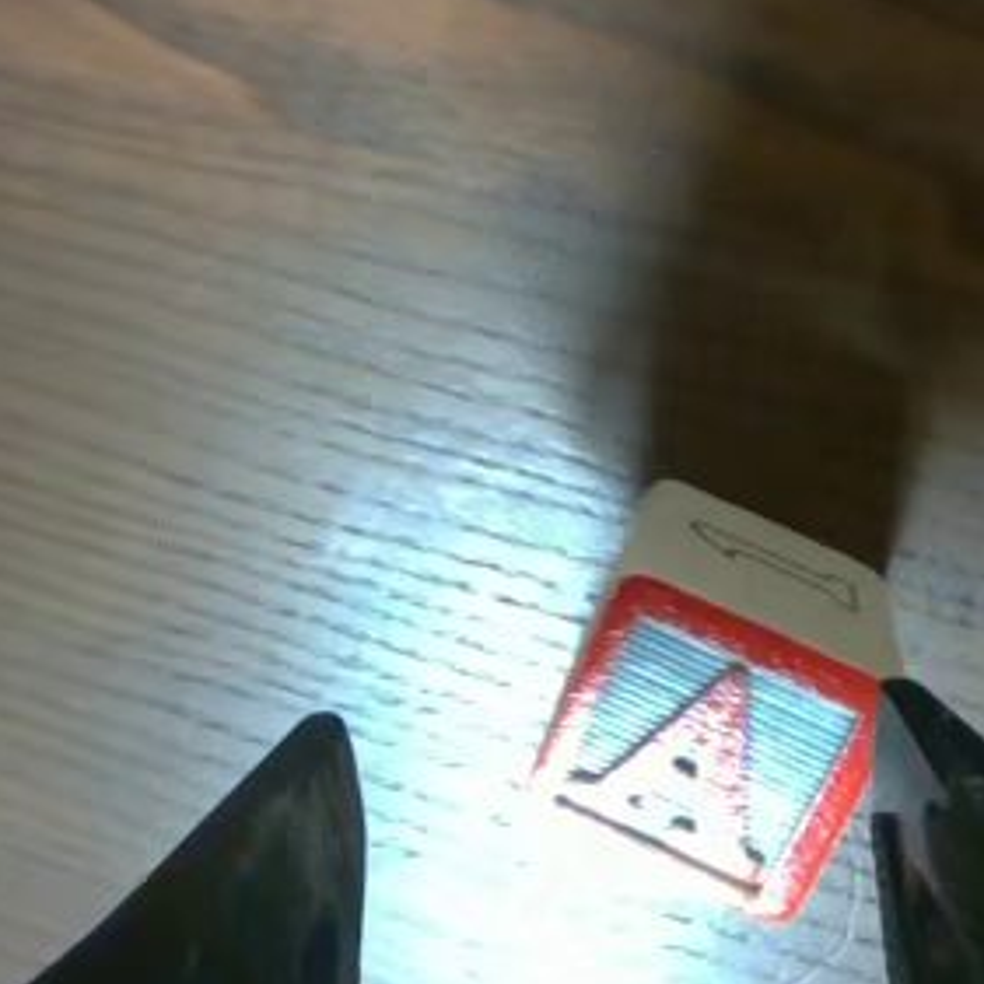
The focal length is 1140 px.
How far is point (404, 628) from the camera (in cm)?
14.5
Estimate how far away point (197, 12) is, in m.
0.133
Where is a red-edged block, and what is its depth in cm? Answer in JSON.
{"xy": [709, 747], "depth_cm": 10.8}
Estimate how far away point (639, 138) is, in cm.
12.8
